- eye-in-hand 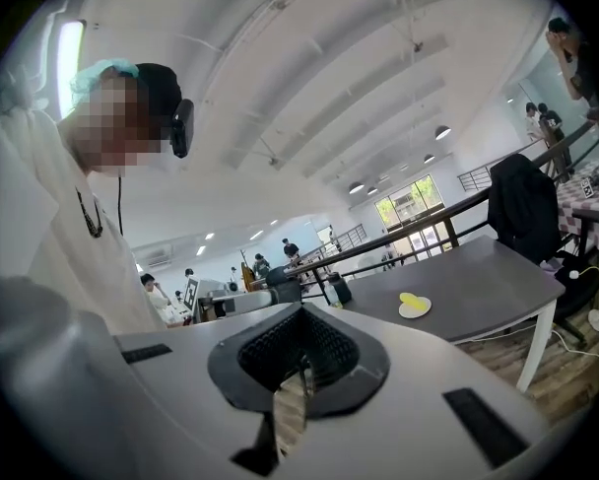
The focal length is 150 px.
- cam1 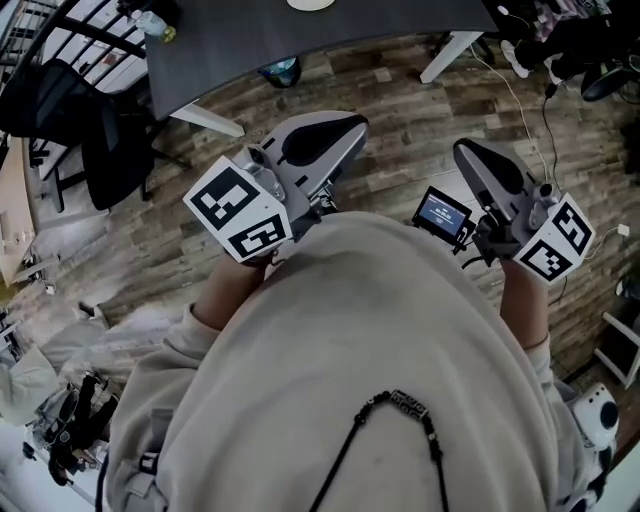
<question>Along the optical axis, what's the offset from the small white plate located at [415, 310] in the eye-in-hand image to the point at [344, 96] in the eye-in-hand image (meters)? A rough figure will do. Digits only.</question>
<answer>1.5</answer>
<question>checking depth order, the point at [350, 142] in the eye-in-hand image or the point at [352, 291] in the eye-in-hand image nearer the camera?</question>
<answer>point at [352, 291] in the eye-in-hand image</answer>
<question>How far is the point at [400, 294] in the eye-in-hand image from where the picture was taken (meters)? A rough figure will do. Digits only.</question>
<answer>0.6</answer>
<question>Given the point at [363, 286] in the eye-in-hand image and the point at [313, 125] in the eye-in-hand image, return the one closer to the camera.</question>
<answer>point at [363, 286] in the eye-in-hand image</answer>
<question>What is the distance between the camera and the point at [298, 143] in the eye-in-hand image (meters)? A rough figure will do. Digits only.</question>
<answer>2.8</answer>
